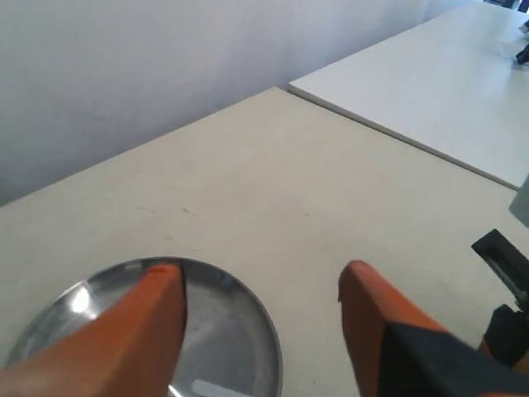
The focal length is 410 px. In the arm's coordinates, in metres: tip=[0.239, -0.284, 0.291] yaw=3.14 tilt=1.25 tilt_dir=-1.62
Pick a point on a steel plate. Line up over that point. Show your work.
Steel plate: at (230, 356)
Going straight down, the gripper lands: below the image
Gap right in the image ≈ 0.005 m
Gap up in the image ≈ 0.140 m
Image right, in the arm's axes = (cos(yaw), sin(yaw)) = (cos(3.14), sin(3.14)) = (-1.000, 0.002)
Image up, in the arm's axes = (-sin(yaw), cos(yaw)) = (-0.002, -1.000)
Move = gap right · image right + gap up · image up = 0.005 · (-1.000, 0.002) + 0.140 · (-0.002, -1.000) = (-0.005, -0.140) m
New position = tip + move = (0.239, -0.284) + (-0.005, -0.140) = (0.234, -0.424) m
Length of the move = √((-0.005)² + (-0.140)²) = 0.140 m
Lined up before moving (within 0.02 m)? 0.140 ≥ 0.02, so no
